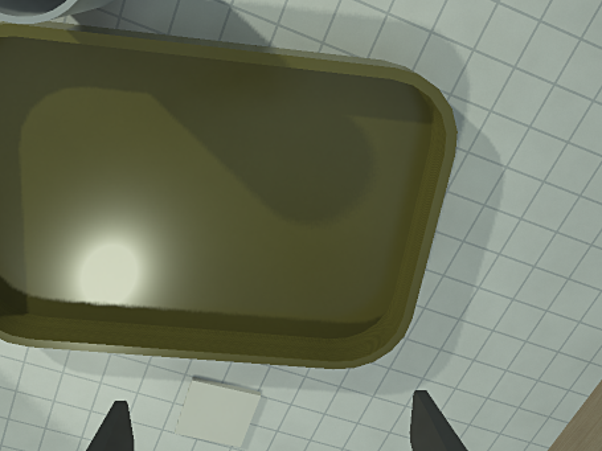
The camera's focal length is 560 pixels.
Prompt: What's the depth to the tray @ (187,193)?
a) 0.584 m
b) 0.381 m
Response: b

Prompt: How far does the tile @ (217,411) sit from the tray @ (187,193)?
a) 0.194 m
b) 0.426 m
Response: a

Prompt: Where along the depth axis is the tile @ (217,411), counting from the camera?
a) 0.462 m
b) 0.260 m
Response: a

Prompt: Tell me which of the spot at pixel (3,225) and the spot at pixel (573,423) sits nearer to the lens.
a) the spot at pixel (573,423)
b) the spot at pixel (3,225)
Response: b

Prompt: Please give distance of the spot at pixel (3,225) from the spot at pixel (151,345).
a) 0.230 m
b) 0.046 m
c) 0.079 m
d) 0.135 m
Response: d

Prompt: how far away is the spot at pixel (336,121) from the camera in this shot
a) 1.159 m
b) 0.655 m
c) 0.370 m
Response: c

Prompt: Quick sanity check: the spot at pixel (117,331) more than 0.84 m out from the camera?
a) No
b) Yes
Response: a

Prompt: Tell me the distance between the camera and the spot at pixel (70,419).
a) 0.458 m
b) 0.284 m
c) 0.176 m
Response: a

